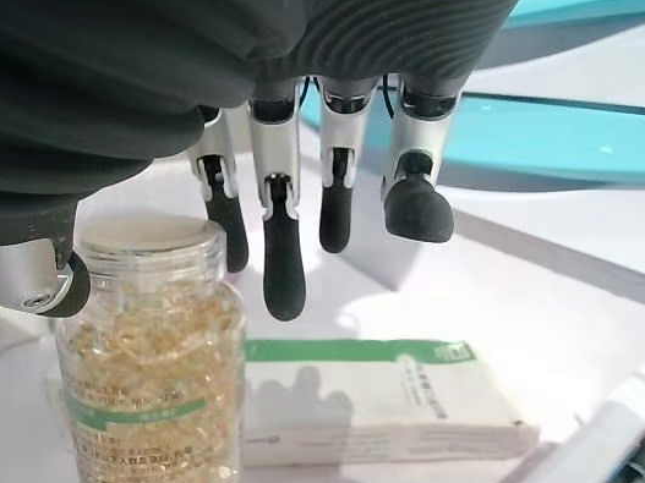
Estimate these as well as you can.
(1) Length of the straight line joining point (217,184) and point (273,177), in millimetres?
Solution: about 16 millimeters
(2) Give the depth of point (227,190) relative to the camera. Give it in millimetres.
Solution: about 109 millimeters
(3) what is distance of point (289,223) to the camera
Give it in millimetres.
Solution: about 105 millimeters
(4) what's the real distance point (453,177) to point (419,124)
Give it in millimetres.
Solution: about 220 millimeters
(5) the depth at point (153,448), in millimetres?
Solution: about 89 millimeters
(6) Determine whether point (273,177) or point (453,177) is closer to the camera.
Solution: point (273,177)
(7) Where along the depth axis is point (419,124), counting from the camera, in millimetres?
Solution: about 94 millimeters
